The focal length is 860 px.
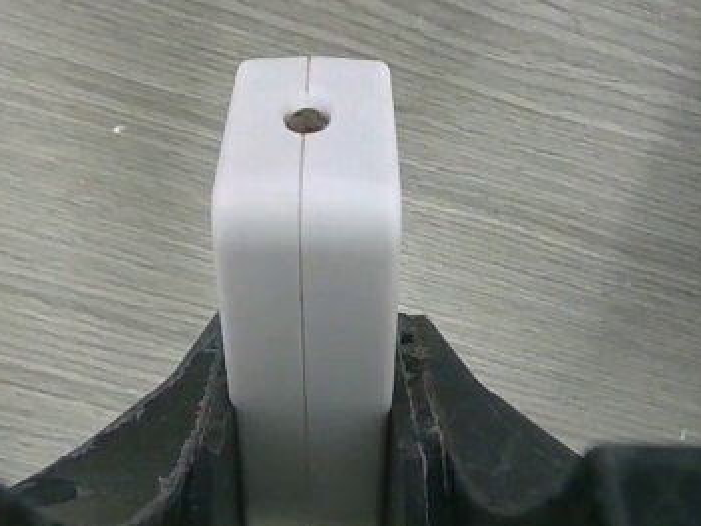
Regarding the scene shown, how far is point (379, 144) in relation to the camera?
0.313 feet

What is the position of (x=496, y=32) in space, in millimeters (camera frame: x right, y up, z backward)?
(40, 63, -234)

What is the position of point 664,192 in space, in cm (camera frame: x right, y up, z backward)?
(9.3, 2.1, -25.4)

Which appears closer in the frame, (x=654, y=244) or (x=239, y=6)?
(x=239, y=6)

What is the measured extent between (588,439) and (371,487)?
0.191 meters

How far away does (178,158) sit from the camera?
241 mm

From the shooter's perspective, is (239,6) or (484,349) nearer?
(239,6)

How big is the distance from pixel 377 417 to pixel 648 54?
0.175m

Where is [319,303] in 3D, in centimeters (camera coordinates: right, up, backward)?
(-0.3, -0.4, -9.4)

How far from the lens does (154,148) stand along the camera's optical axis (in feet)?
0.784

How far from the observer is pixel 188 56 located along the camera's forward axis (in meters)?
0.231

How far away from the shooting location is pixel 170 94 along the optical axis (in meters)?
0.234

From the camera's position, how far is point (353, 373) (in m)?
0.100

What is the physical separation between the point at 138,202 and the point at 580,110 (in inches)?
5.07

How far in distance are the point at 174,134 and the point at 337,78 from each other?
14.1 centimetres

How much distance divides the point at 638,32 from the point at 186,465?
19.9cm

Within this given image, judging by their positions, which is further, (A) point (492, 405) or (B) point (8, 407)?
(B) point (8, 407)

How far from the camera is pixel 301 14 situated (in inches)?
8.99

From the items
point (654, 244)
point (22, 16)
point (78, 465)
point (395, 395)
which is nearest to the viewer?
point (78, 465)

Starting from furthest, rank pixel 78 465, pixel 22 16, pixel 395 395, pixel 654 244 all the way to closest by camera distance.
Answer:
pixel 654 244 → pixel 22 16 → pixel 395 395 → pixel 78 465

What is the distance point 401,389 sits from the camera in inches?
4.31

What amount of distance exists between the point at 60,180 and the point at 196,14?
0.198 feet

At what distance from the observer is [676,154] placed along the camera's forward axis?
25.0cm
